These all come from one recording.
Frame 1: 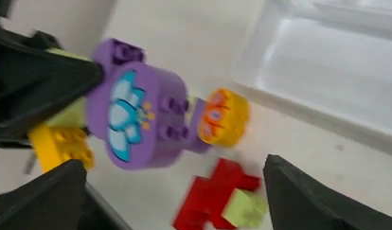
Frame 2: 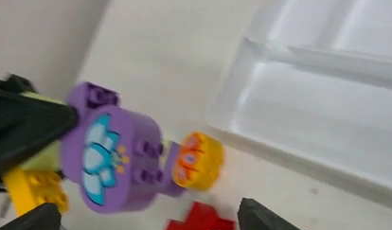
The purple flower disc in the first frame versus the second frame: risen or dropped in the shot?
Risen

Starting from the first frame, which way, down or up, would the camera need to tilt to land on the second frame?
Up

